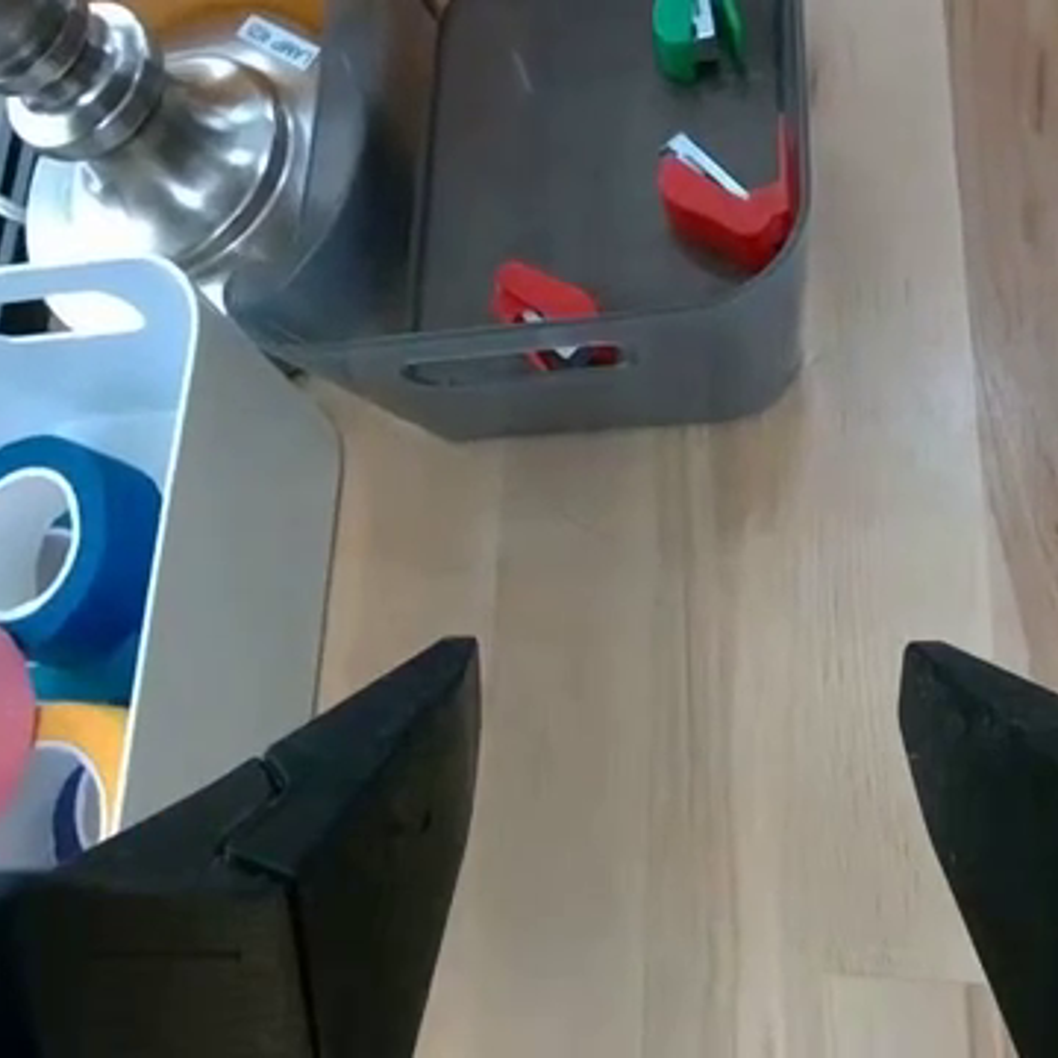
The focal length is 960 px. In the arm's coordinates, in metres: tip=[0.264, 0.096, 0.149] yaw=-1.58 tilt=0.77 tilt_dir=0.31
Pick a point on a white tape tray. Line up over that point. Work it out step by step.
White tape tray: pixel (148, 351)
Going straight down, the gripper lands at: (825, 816)
Gap right in the picture ≈ -0.181 m
Gap up in the picture ≈ 0.133 m
Picture right, in the arm's axes = (cos(yaw), sin(yaw)) = (cos(-1.58), sin(-1.58)) = (-0.009, -1.000)
Picture up, in the arm's axes = (-sin(yaw), cos(yaw)) = (1.000, -0.009)
Move = gap right × picture right + gap up × picture up = -0.181 × (-0.009, -1.000) + 0.133 × (1.000, -0.009) = (0.135, 0.180) m
Goal = tip + move = (0.264, 0.096) + (0.135, 0.180) = (0.399, 0.276) m
Length of the move = √(0.135² + 0.180²) = 0.225 m
Lined up before moving (within 0.02 m)? 0.225 ≥ 0.02, so no
